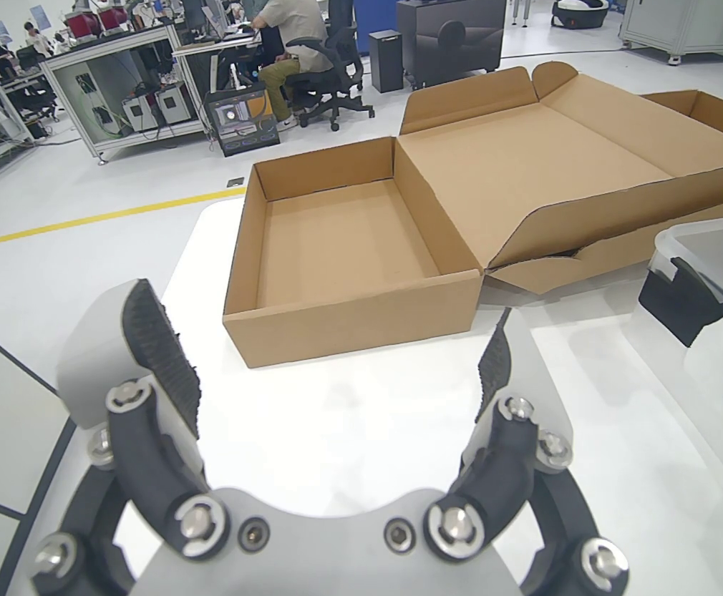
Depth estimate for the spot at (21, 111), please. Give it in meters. 3.62 m
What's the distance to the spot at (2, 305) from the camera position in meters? 1.56 m
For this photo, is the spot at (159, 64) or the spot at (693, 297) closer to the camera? The spot at (693, 297)
